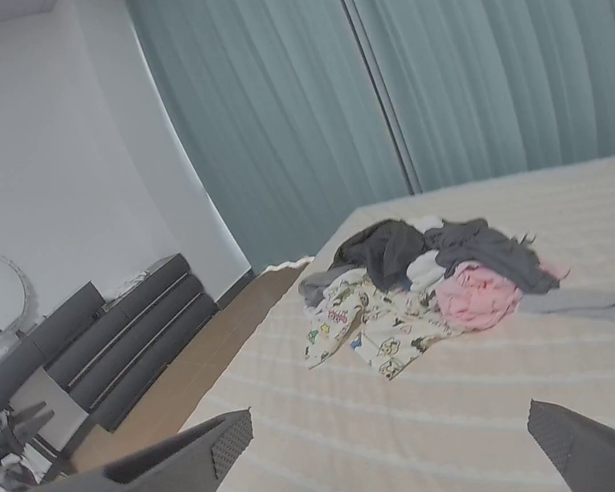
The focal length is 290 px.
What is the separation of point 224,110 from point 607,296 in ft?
7.343

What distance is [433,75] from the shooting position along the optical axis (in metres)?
1.256

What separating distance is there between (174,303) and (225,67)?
1.631m

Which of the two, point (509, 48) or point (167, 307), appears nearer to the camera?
point (509, 48)

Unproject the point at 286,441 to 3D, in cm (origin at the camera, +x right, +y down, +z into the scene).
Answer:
(-5.3, 34.4, 47.3)

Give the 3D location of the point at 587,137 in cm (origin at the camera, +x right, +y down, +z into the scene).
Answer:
(132.6, -57.7, 98.2)

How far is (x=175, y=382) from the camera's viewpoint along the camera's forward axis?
1732 millimetres

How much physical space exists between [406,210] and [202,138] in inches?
67.13

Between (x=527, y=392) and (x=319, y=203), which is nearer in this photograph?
(x=527, y=392)

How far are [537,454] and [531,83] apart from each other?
151.6 cm

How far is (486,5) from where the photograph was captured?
970 millimetres

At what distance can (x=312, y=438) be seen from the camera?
451 mm

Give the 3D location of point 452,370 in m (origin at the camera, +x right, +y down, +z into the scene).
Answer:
(0.239, 0.213, 0.430)

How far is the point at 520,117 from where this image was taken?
1.127 meters

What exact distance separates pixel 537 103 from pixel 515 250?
1.093 metres

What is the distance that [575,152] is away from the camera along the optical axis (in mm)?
1043

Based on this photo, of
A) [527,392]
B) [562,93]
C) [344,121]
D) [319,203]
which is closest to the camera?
[527,392]

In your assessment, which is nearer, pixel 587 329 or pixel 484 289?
pixel 587 329

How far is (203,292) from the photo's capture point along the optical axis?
2312 mm

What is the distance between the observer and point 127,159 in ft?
6.541

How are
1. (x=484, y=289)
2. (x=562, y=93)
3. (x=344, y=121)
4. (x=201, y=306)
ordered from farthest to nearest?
(x=201, y=306) → (x=344, y=121) → (x=562, y=93) → (x=484, y=289)

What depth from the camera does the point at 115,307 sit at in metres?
1.781

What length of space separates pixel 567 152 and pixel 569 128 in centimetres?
12.7
